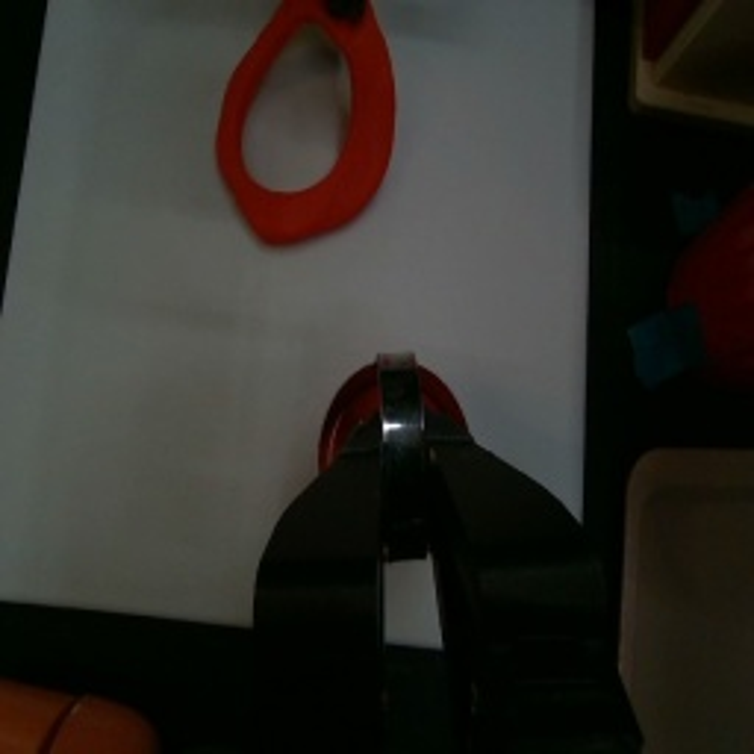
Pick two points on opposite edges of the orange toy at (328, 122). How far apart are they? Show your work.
Real size ≈ 8.0 cm
Edge pixels: (219, 122), (393, 122)
Size in the image = 393 - 219 = 174 px
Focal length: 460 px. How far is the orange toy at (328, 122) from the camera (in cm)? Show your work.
Depth = focal length * real size / size in the image = 460 * 8.0 / 174 = 21.1 cm
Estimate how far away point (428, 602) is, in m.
0.206
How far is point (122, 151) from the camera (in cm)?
21.9
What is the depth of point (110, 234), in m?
0.214
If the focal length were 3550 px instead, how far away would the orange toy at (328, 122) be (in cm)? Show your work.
Depth = focal length * real size / size in the image = 3550 * 8.0 / 174 = 163.2 cm
